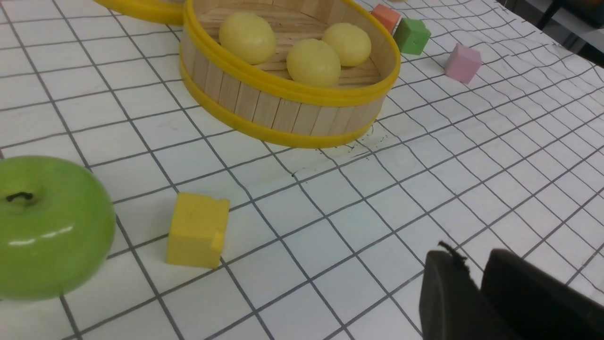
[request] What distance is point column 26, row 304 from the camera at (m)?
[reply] 0.243
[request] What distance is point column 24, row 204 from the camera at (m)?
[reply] 0.213
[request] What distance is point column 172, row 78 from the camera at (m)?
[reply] 0.422
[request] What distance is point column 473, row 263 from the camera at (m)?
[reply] 0.368
